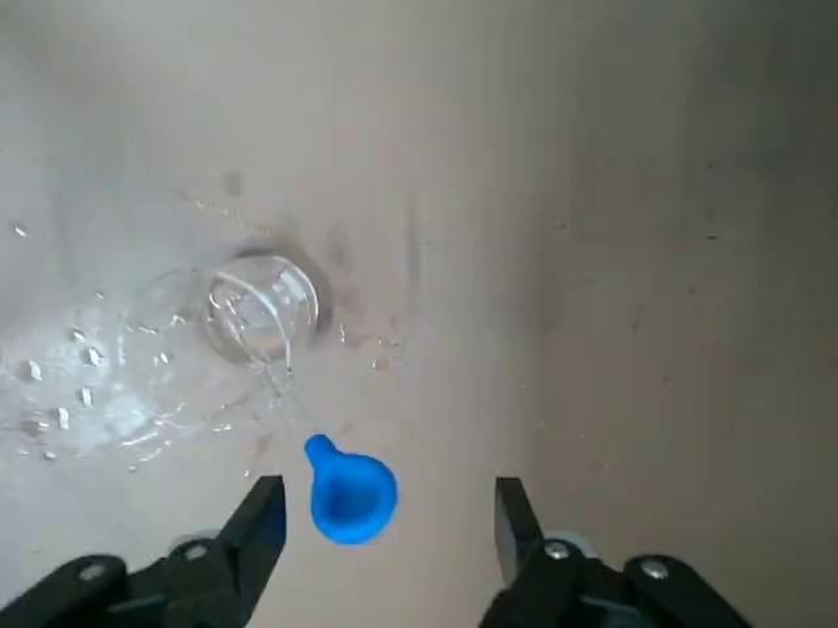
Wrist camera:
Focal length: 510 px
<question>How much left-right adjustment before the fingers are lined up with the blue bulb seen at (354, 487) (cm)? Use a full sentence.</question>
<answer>The lateral shift required before the jaws line up with the blue bulb seen at (354, 487) is 2.0 cm to the left.</answer>
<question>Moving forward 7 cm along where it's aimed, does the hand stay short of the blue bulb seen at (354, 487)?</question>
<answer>nope</answer>
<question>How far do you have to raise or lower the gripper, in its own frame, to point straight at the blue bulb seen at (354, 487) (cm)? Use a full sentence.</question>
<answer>For the arm to point straight at the blue bulb seen at (354, 487), its up/down shift in the gripper's own frame is 2.4 cm down.</answer>
